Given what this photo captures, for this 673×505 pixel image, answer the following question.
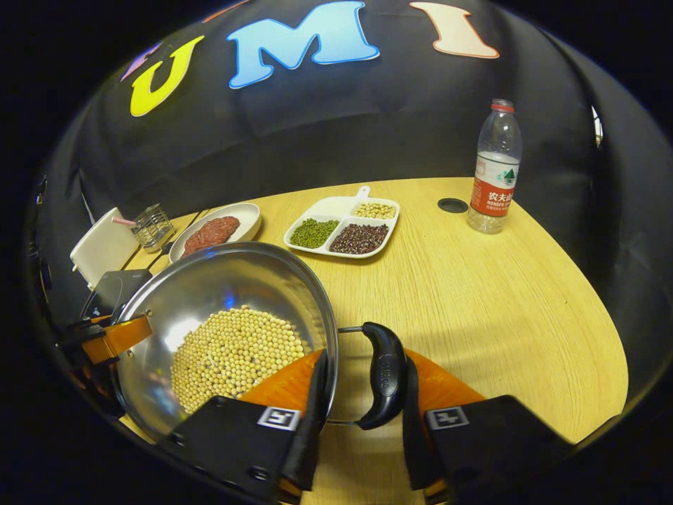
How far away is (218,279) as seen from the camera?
0.25 meters

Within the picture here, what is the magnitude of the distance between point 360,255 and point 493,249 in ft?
0.62

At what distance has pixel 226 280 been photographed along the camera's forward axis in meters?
0.25

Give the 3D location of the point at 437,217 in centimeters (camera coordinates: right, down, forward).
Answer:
(16.9, -6.9, 34.7)

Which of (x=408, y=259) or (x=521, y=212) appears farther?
(x=521, y=212)

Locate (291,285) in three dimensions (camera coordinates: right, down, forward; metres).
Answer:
(-0.043, 0.036, 0.211)

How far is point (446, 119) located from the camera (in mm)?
390

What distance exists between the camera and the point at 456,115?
1.233 ft

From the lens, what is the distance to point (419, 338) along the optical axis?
0.614 feet

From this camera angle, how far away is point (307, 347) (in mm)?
189

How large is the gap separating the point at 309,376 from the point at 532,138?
691 millimetres

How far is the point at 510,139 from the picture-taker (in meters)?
0.19

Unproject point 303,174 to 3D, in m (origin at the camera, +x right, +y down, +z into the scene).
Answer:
(-0.087, -0.221, 0.531)

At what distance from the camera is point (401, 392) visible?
8.7 centimetres

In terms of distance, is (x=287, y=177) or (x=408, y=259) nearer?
(x=408, y=259)

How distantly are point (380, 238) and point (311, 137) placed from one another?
351 millimetres

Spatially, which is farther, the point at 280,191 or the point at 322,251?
the point at 280,191

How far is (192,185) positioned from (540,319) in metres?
0.84

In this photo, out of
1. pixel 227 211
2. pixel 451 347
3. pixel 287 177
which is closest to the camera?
pixel 451 347

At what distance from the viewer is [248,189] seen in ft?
1.86

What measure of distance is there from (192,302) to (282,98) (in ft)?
1.65

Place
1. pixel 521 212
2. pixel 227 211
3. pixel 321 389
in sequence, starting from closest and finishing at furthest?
pixel 321 389
pixel 521 212
pixel 227 211

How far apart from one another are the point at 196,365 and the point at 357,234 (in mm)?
289
